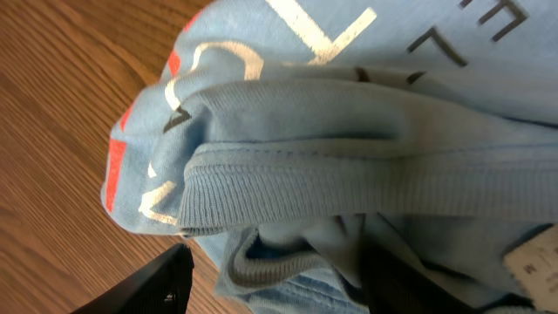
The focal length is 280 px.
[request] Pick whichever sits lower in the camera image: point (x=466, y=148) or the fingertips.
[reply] the fingertips
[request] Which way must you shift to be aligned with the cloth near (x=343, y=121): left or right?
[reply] right
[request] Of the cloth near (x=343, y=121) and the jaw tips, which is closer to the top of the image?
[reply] the cloth near (x=343, y=121)
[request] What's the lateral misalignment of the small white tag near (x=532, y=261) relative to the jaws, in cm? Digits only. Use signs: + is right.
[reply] 7.1
